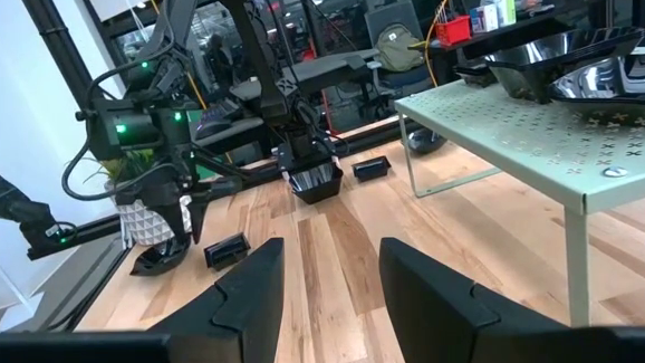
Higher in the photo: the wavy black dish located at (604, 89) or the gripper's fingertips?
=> the wavy black dish located at (604, 89)
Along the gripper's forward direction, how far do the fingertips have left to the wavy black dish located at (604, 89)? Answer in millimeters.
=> approximately 137 mm
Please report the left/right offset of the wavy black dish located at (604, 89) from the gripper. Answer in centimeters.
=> 18 cm right
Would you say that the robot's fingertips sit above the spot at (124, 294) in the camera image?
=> yes
